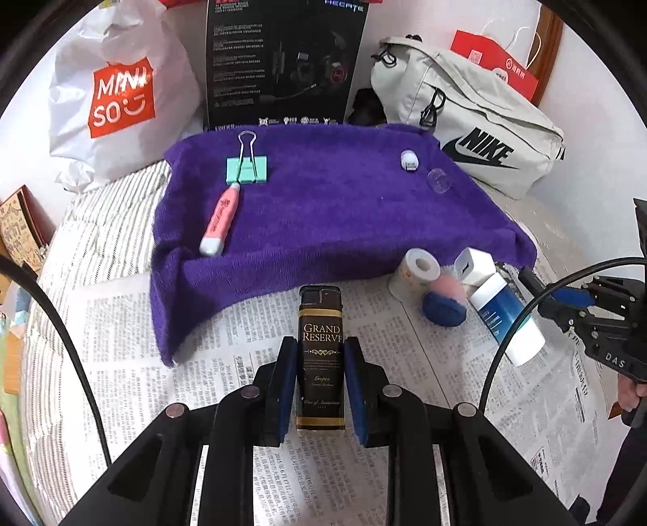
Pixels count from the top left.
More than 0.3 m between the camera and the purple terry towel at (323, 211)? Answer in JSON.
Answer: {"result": false}
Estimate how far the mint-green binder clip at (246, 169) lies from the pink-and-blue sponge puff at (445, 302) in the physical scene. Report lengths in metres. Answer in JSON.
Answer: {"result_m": 0.216}
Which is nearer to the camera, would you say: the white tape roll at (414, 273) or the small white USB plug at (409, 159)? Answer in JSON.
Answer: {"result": "white tape roll"}
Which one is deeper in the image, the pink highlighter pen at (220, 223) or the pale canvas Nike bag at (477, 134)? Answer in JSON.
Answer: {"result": "pale canvas Nike bag"}
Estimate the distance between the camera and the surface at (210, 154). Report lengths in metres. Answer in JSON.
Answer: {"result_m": 0.232}
